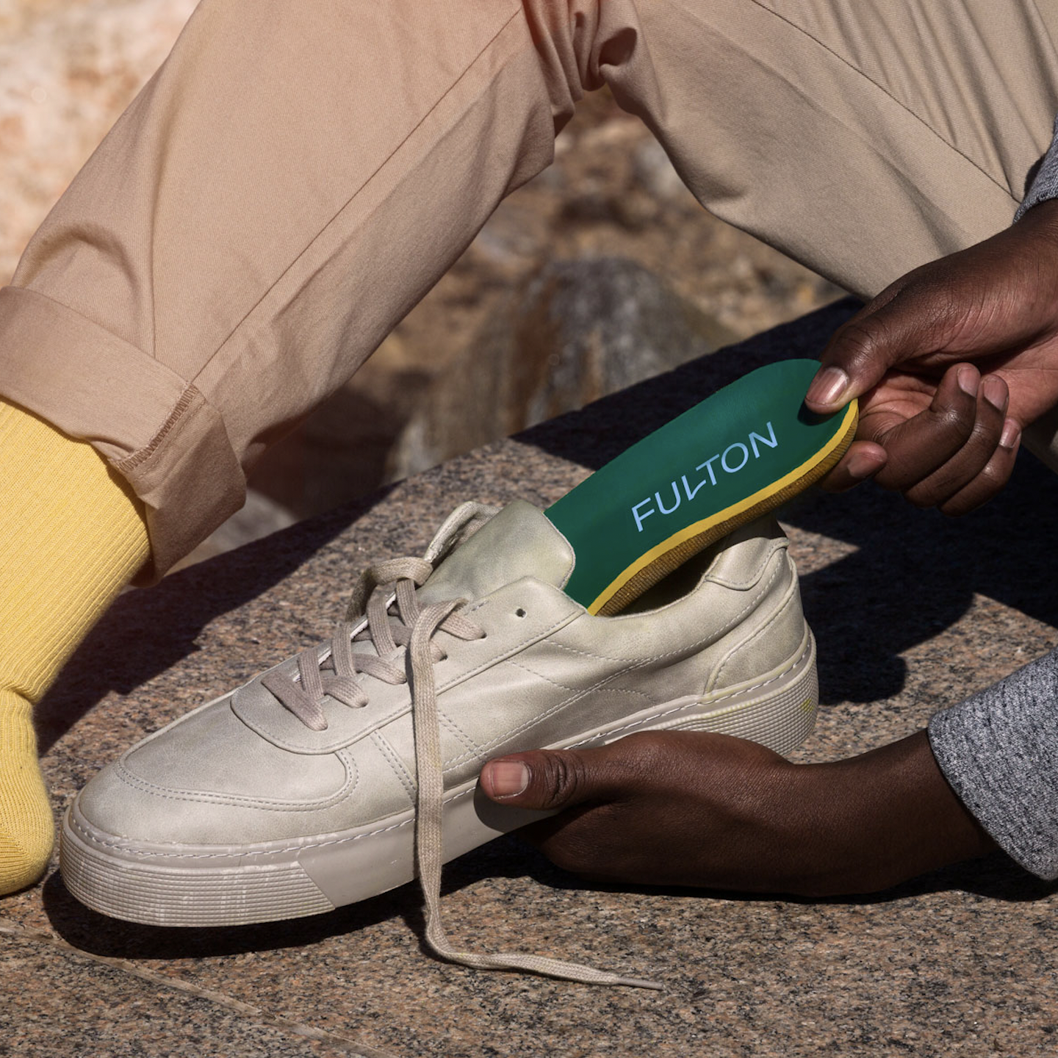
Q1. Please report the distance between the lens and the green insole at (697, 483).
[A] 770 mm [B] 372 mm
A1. A

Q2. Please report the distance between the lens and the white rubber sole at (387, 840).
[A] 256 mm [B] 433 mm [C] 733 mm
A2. C

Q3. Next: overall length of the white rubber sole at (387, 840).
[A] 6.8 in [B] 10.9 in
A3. B

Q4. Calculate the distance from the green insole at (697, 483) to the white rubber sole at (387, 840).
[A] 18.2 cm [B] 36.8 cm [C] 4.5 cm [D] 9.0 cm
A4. A

